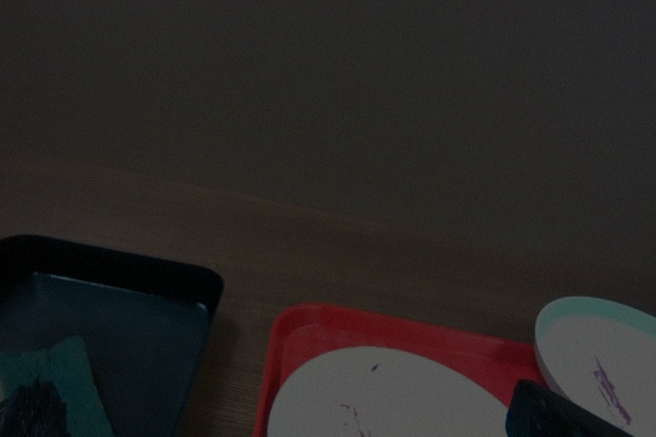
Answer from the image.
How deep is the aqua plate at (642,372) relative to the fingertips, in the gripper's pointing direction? 0.239 m.
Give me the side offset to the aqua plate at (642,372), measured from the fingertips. Right by 0.322 m.
